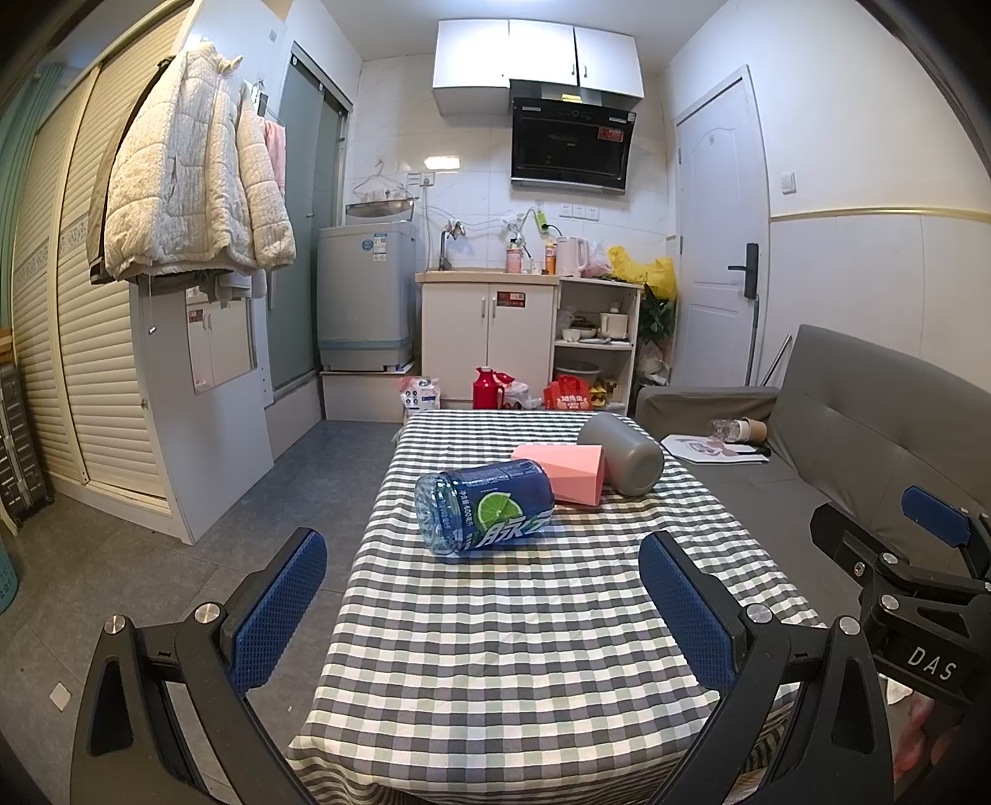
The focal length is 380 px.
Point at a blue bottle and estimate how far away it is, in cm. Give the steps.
Position in the image: (476, 507)
Edges: (417, 518), (552, 496)
Size in pixels = sqrt((552 - 417)^2 + (518 - 496)^2) = 137 px
True size ≈ 11.7 cm
Depth = focal length * true size / size in pixels = 380 * 11.7 / 137 = 32.5 cm
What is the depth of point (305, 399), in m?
1.87
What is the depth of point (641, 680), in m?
0.19
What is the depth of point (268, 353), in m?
1.49
